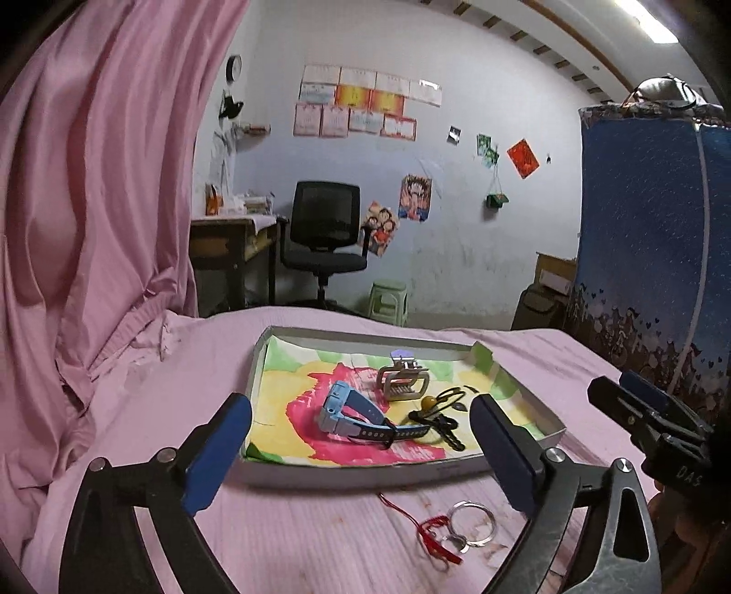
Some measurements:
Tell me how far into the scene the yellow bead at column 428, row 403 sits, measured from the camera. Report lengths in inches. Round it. approx. 11 in
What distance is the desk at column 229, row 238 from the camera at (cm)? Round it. approx. 86 cm
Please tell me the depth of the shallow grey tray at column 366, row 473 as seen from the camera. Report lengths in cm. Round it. approx. 18 cm
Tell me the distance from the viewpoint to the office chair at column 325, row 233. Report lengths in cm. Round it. approx. 182 cm
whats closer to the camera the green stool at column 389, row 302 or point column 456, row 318 the green stool at column 389, row 302
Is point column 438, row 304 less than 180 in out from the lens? yes
